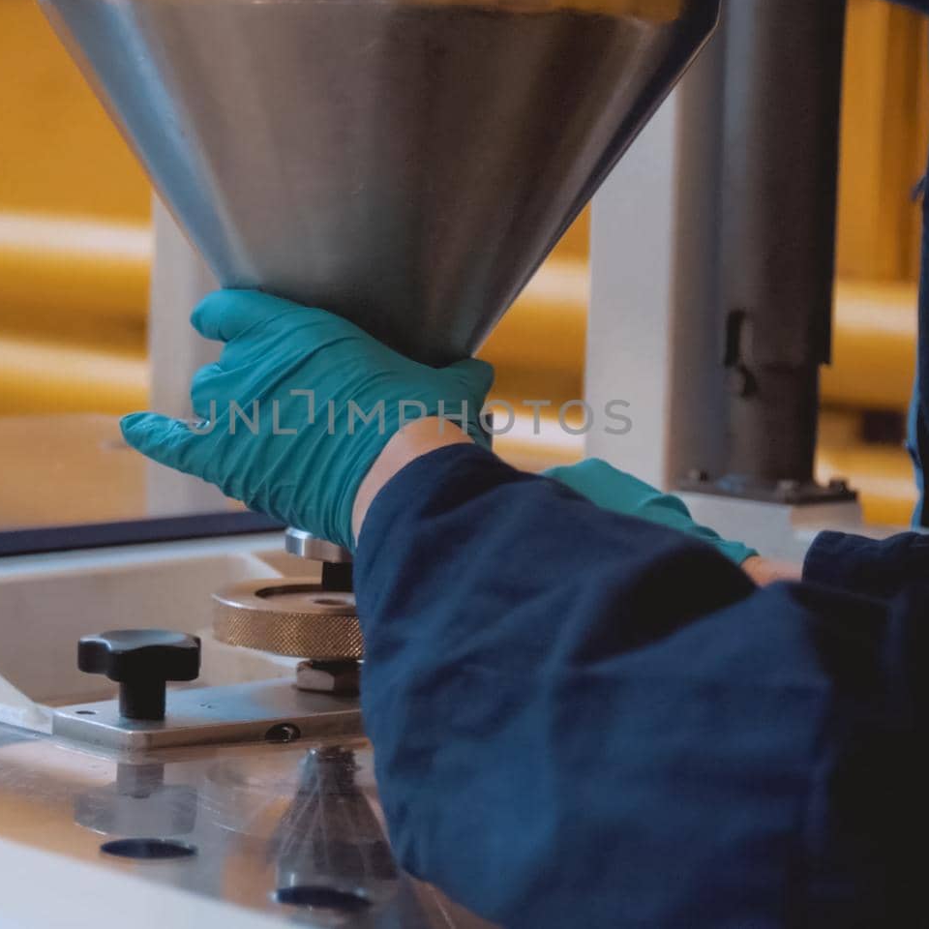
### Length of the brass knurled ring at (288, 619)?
The longest side of the brass knurled ring at (288, 619) is approximately 0.07m.

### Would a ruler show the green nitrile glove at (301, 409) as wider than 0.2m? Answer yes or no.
No

